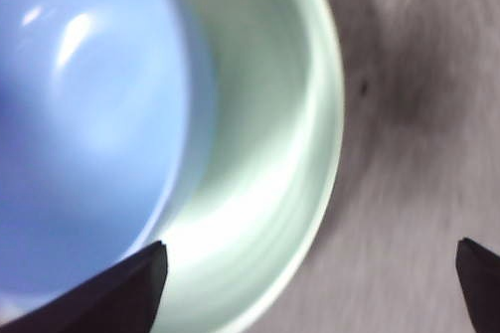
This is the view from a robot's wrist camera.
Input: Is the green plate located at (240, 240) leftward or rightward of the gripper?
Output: Left.
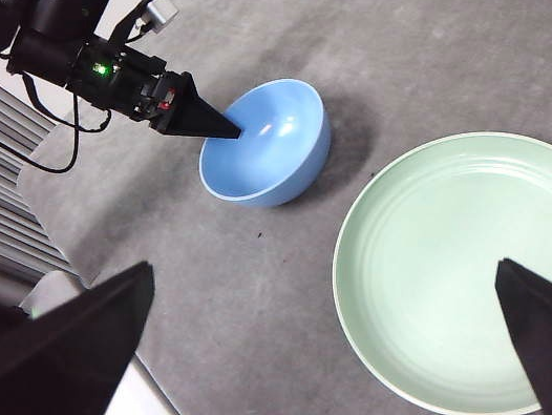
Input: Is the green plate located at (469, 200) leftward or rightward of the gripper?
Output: Right.
